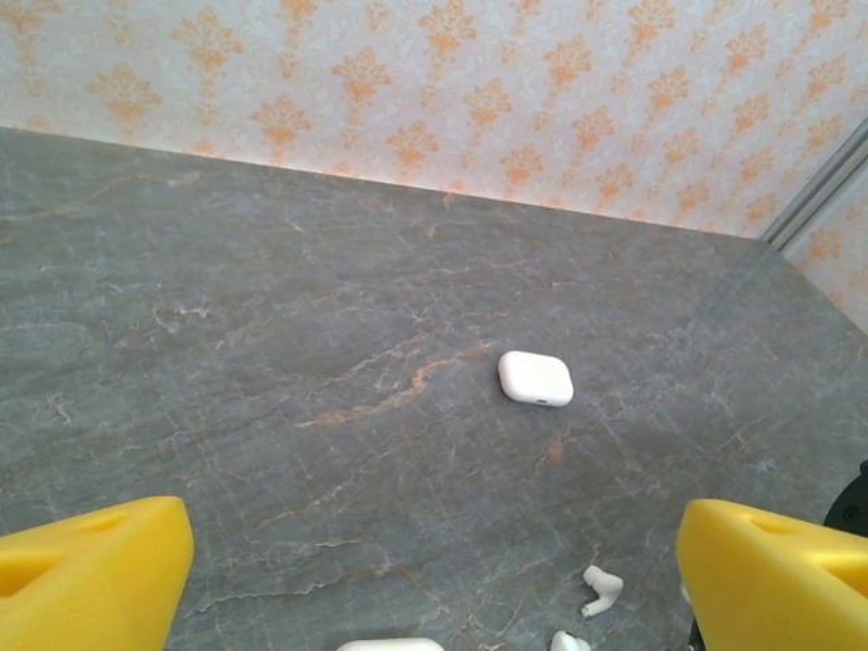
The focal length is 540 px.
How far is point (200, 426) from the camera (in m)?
0.321
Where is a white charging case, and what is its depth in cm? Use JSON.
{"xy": [535, 379], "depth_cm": 41.2}
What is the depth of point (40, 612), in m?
0.060
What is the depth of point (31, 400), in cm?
30.1
